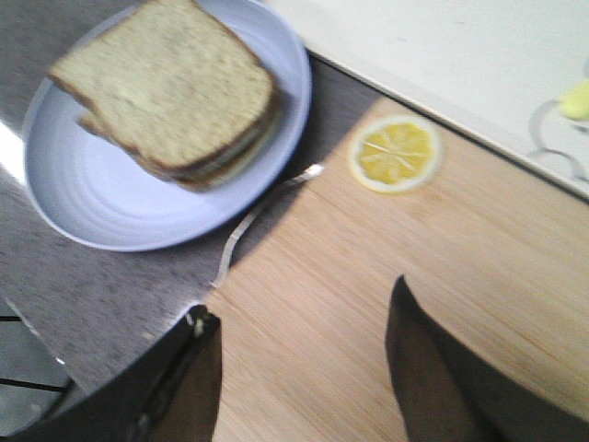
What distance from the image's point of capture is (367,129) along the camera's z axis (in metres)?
0.31

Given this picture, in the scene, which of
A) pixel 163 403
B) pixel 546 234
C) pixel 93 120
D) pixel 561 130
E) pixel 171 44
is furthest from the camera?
pixel 93 120

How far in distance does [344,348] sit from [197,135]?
0.16 meters

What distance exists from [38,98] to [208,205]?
17.5 centimetres

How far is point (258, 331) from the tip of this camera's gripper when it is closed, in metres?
0.17

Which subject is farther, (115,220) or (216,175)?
(115,220)

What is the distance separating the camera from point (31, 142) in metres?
0.36

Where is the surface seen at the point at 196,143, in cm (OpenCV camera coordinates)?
(-6.2, -4.3, 29.3)

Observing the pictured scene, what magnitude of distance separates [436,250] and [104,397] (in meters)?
0.23

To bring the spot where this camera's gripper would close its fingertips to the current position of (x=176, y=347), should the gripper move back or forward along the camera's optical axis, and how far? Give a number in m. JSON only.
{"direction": "back", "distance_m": 0.027}

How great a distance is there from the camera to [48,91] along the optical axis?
1.218 feet

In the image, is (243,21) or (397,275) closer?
(397,275)

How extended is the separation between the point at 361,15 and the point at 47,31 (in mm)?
297

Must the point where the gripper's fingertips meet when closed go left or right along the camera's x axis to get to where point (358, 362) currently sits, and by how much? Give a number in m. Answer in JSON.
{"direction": "right", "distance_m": 0.035}

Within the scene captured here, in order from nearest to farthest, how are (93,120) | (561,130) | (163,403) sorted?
(163,403), (561,130), (93,120)

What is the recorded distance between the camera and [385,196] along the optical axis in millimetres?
291

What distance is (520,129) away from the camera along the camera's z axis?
0.30 metres

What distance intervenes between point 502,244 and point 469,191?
0.04 metres

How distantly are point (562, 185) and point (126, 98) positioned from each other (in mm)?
284

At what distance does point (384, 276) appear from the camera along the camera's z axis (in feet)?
0.90

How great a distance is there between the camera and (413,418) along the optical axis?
0.312 ft

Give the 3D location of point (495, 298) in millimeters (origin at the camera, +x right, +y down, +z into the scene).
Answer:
(115, 50, 258)

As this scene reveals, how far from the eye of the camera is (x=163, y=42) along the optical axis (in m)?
0.32

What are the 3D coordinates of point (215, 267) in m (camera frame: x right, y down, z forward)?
(-0.053, 0.040, 0.315)

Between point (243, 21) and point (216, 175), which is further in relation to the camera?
point (243, 21)

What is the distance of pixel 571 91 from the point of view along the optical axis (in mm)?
298

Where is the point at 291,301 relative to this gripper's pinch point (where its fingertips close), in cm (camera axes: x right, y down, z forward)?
(-0.3, 2.5, 16.4)
